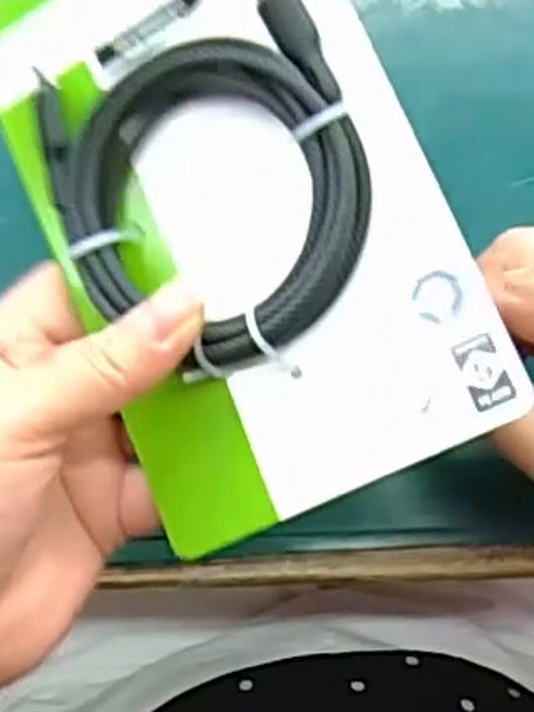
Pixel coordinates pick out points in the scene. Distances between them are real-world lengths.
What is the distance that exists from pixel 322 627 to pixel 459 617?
80 millimetres

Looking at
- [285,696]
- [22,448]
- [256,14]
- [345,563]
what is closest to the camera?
[22,448]

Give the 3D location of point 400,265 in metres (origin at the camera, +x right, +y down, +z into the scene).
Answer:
(0.032, -0.021, 0.242)

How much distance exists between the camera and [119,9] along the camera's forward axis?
0.27m

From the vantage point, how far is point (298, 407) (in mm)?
251

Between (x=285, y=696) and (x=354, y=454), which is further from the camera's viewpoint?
(x=285, y=696)

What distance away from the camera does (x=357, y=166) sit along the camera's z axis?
0.24 m

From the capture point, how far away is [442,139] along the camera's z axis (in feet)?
1.22

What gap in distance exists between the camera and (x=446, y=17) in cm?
37.8

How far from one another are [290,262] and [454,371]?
0.154 ft

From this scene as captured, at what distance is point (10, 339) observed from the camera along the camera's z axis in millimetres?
265

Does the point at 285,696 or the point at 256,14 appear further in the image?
the point at 285,696

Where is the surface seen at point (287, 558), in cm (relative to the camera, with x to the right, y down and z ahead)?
(0.7, 7.0, 34.6)

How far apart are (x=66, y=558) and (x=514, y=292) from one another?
139 millimetres

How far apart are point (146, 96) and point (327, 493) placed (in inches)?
4.32

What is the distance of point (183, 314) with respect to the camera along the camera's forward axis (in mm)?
243

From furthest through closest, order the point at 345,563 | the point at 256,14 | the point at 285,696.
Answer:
1. the point at 285,696
2. the point at 345,563
3. the point at 256,14

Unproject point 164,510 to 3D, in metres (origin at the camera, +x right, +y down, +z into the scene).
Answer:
(-0.027, 0.041, 0.264)

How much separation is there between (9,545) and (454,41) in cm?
25.0

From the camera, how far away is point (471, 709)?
0.42 meters

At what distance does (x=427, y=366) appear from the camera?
0.24 m

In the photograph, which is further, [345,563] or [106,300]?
[345,563]

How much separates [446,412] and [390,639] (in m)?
0.26
